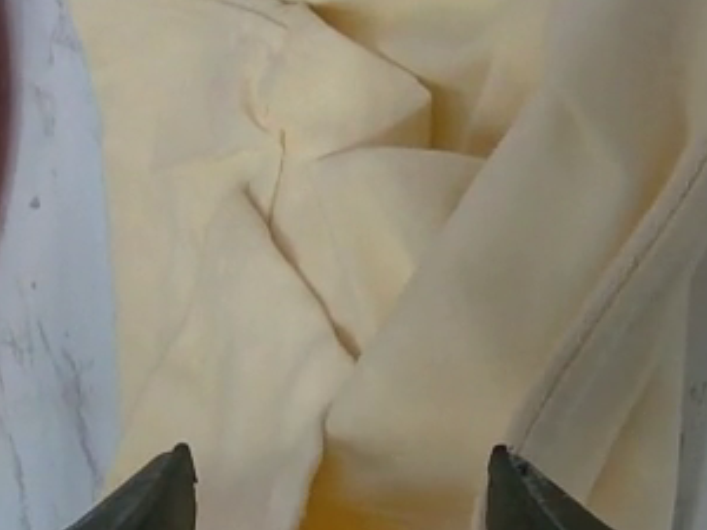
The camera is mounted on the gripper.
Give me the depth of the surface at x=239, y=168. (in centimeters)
26.9 centimeters.
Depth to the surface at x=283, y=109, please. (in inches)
9.7 inches.
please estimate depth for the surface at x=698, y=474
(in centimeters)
17.1 centimeters.
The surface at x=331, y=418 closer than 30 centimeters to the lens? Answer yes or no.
Yes.
